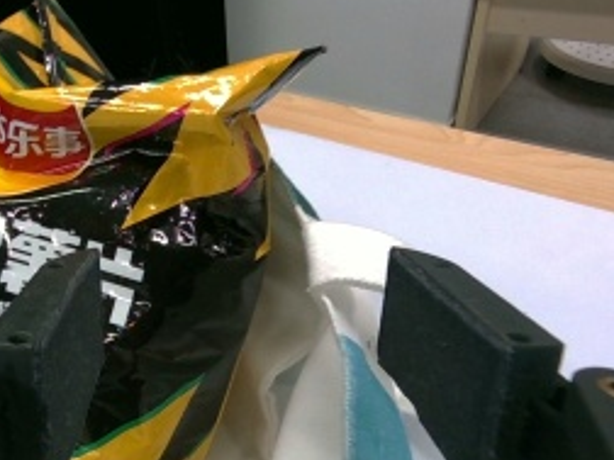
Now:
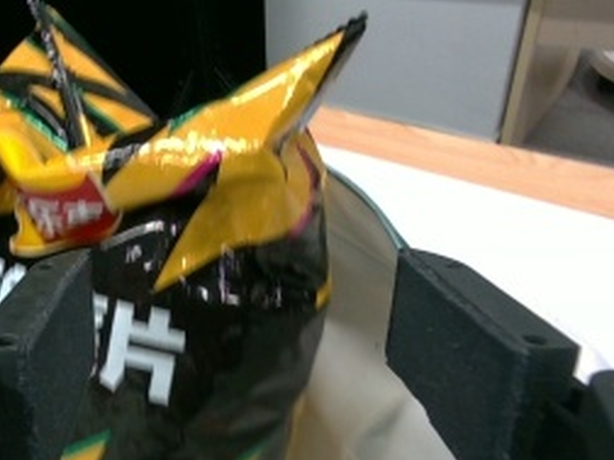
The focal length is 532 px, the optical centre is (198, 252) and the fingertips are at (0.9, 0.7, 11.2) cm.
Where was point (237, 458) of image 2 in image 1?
[180, 387]
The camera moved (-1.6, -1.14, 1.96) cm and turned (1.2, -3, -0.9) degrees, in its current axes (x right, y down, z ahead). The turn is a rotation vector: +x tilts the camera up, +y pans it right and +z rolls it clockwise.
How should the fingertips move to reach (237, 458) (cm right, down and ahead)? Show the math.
In image 1: (180, 387)
Lens distortion: small
Corrected for the turn = (180, 387) rotated by (-1.2, 3, 0.9) degrees = (206, 399)
Shift in y = 399 − 458 = -59 px
Pixels from centre = 399 − 252 = 147 px
Depth = (focal length × move down − pixels from centre × move ahead) / shift = (532 × (-1.14) − 147 × 1.96) / (-59) = (-606.48 − 288.12) / (-59) = -894.6 / (-59) = 15.2 cm
Right of the camera = (x − centre x) × depth / focal length = (237 − 198) × 15.2 / 532 = 1.1 cm
Down from the camera = (y − centre y) × depth / focal length = (458 − 252) × 15.2 / 532 = 5.9 cm
Offset = (right, down, depth) − fingertips = (1.1, 5.9, 15.2) − (0.9, 0.7, 11.2) = (0.2, 5.2, 4.0) cm
Between the fingers? no
